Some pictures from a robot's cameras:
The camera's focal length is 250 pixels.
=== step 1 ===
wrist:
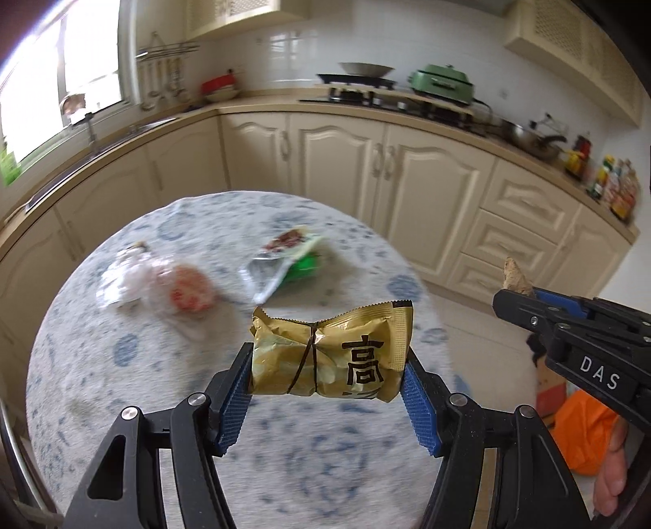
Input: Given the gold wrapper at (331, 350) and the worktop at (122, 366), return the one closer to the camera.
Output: the gold wrapper
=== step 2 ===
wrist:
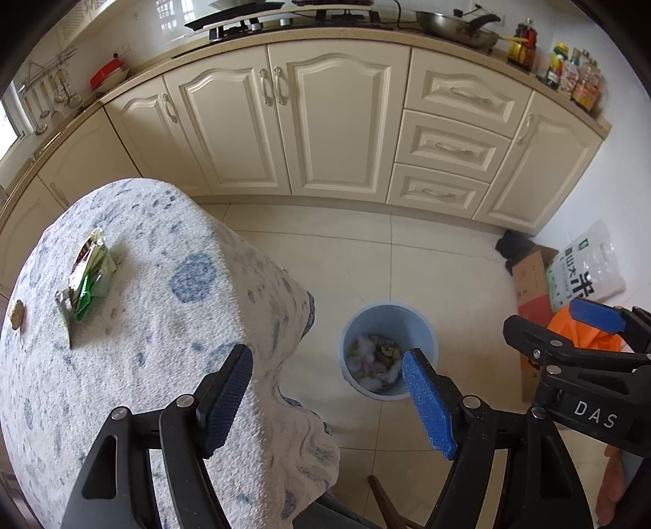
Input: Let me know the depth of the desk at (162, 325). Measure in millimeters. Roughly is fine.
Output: 141 millimeters
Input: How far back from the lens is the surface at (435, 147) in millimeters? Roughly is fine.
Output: 703 millimeters
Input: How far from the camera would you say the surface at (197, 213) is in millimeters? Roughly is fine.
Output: 186 millimeters
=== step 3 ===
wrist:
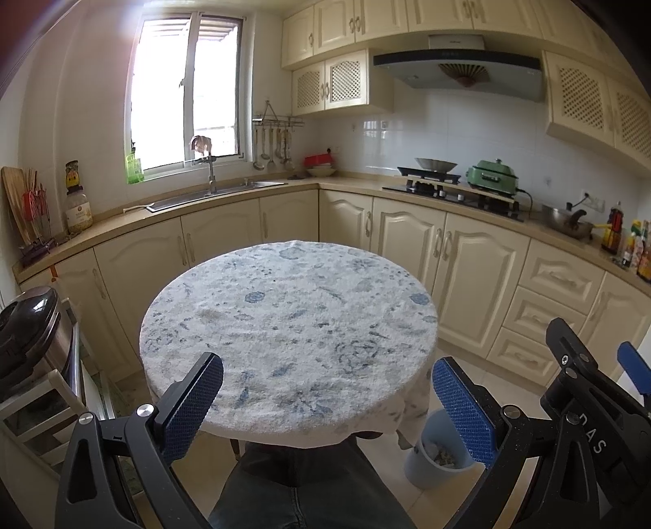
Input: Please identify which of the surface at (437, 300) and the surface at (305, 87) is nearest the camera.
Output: the surface at (437, 300)
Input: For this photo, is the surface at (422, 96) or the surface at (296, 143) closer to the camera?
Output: the surface at (422, 96)
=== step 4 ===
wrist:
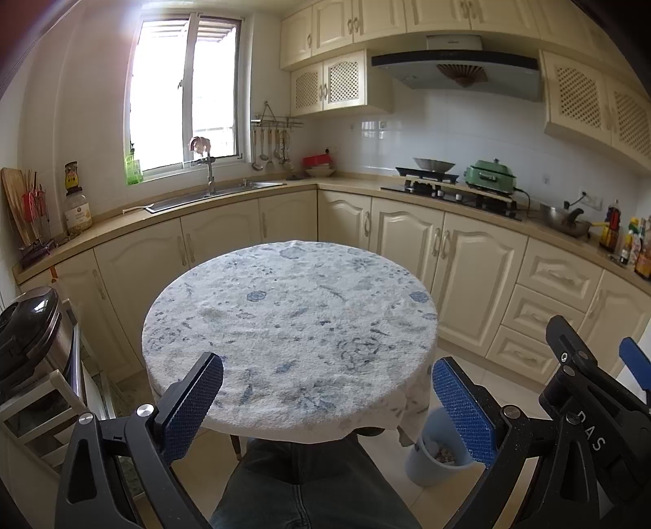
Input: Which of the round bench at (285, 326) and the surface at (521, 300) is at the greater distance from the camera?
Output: the surface at (521, 300)
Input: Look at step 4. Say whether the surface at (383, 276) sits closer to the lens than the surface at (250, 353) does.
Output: no
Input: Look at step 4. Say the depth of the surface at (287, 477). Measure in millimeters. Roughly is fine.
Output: 339 millimeters
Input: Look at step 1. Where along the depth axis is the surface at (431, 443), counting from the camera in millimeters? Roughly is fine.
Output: 63 millimeters
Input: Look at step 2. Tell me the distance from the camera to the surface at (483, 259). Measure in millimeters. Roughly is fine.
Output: 967 millimeters
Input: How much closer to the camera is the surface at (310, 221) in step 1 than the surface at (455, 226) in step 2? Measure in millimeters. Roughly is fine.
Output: 675 millimeters
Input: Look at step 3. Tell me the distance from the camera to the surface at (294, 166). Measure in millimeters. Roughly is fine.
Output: 1898 millimeters
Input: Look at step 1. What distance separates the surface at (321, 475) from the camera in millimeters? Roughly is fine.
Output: 153 millimeters
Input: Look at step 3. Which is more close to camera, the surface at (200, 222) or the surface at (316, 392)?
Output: the surface at (316, 392)
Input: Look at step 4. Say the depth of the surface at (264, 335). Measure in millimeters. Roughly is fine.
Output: 372 millimeters
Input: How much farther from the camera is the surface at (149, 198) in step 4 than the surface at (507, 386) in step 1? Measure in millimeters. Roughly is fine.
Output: 350 millimeters
